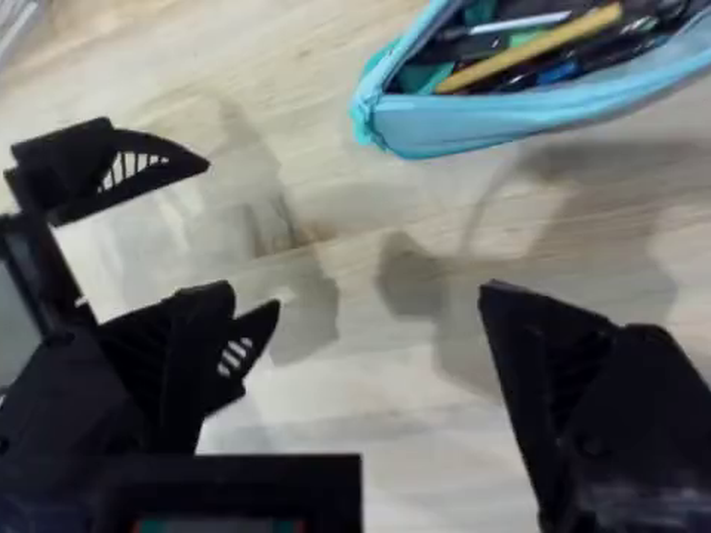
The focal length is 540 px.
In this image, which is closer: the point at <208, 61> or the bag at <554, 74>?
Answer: the bag at <554, 74>
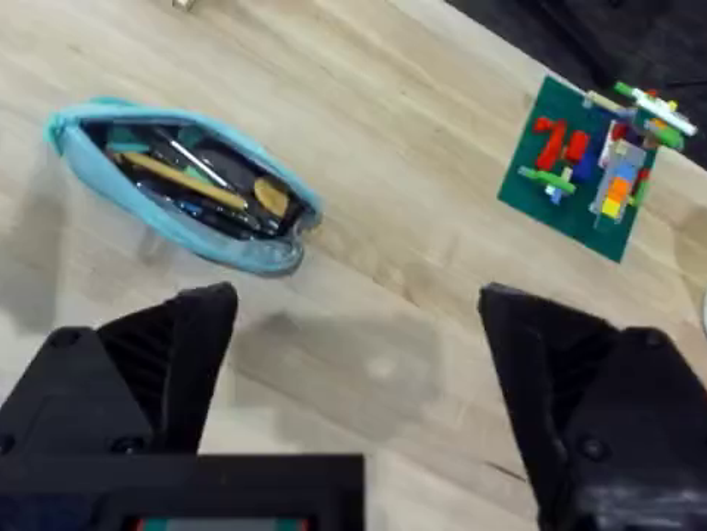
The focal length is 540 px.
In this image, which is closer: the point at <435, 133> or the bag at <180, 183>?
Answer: the bag at <180, 183>
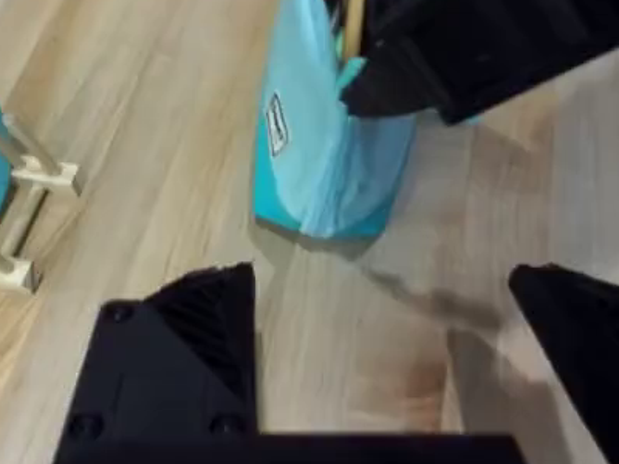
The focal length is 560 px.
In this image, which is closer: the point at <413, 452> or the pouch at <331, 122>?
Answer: the point at <413, 452>
